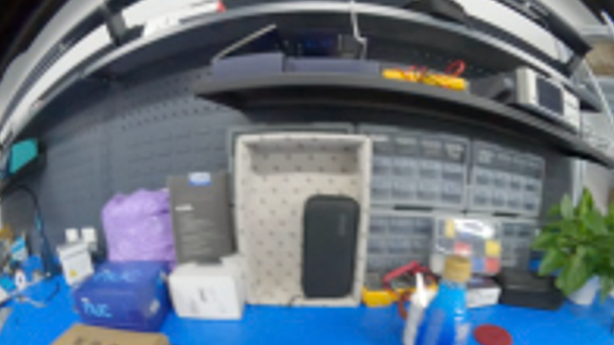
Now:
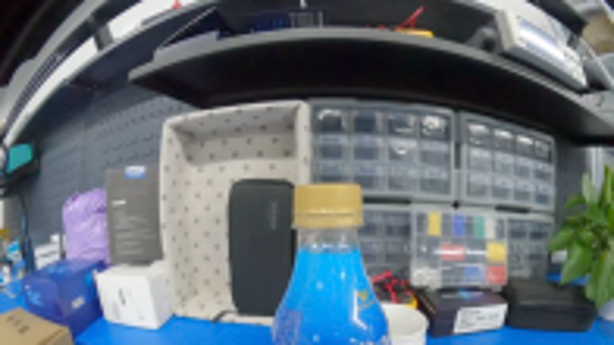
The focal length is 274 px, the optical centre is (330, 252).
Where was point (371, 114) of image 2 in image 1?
[408, 141]
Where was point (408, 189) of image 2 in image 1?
[431, 200]
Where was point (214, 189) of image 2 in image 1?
[279, 197]
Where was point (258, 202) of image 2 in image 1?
[330, 215]
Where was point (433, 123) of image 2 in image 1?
[453, 149]
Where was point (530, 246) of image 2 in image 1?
[517, 242]
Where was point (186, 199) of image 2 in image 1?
[252, 204]
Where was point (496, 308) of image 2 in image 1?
[492, 290]
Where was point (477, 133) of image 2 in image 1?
[485, 156]
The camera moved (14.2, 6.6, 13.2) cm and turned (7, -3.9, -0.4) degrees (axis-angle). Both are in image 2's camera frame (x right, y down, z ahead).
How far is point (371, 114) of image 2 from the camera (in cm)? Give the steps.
Match in image 1: (408, 141)
Lens distortion: too large to triangulate
Depth by eye ≈ 44.2 cm
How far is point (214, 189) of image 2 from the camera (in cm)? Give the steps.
Match in image 1: (279, 197)
Lens distortion: too large to triangulate
Depth by eye ≈ 45.9 cm
